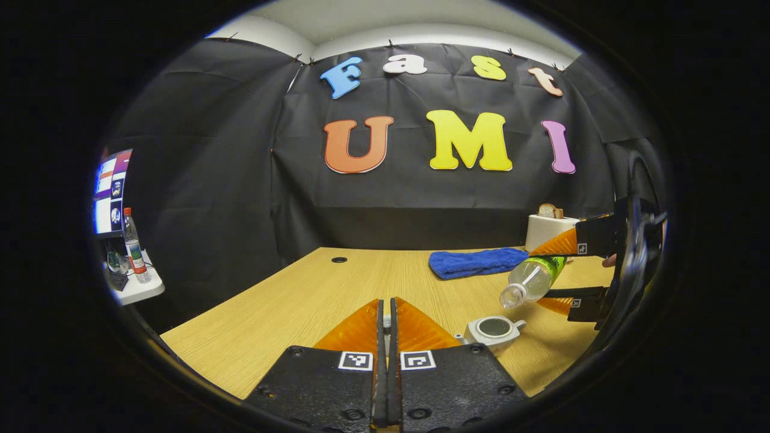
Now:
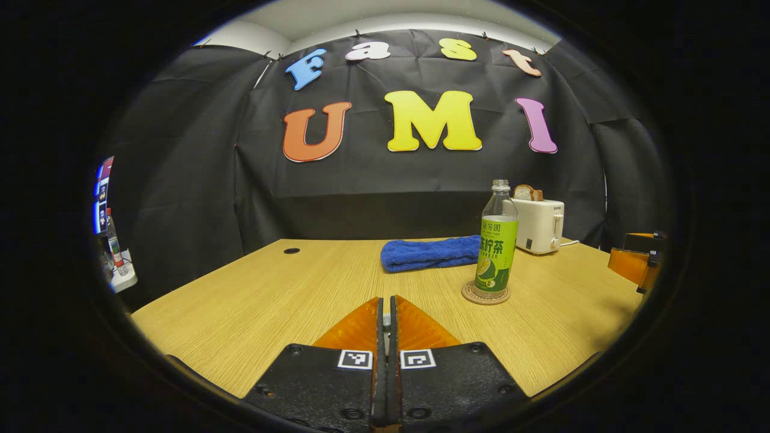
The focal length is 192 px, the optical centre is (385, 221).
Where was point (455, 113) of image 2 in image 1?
[490, 135]
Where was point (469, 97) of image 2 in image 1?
[502, 120]
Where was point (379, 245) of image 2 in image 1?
[424, 255]
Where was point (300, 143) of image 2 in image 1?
[343, 154]
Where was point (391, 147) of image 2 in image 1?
[433, 164]
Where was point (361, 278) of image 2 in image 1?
[420, 284]
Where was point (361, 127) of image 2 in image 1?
[403, 143]
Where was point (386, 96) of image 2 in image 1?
[427, 114]
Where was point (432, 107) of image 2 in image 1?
[469, 128]
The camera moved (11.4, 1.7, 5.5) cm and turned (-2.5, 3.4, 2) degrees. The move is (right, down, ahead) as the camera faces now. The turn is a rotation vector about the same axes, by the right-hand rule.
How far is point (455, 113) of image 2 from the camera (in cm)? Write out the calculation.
Match in image 1: (490, 135)
Lens distortion: too large to triangulate
Depth ≈ 58.4 cm
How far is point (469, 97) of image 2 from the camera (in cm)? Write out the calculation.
Match in image 1: (502, 120)
Lens distortion: too large to triangulate
Depth ≈ 56.3 cm
